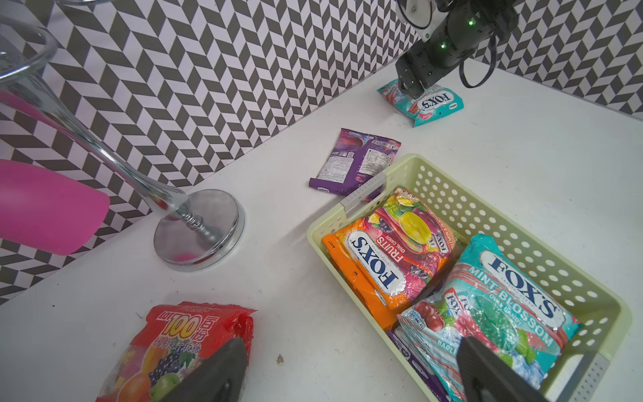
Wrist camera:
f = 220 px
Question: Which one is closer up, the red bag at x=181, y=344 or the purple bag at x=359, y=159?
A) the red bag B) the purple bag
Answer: A

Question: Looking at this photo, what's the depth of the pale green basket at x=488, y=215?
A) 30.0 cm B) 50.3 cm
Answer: A

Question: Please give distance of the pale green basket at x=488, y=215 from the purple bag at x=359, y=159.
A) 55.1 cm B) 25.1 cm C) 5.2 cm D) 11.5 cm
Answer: B

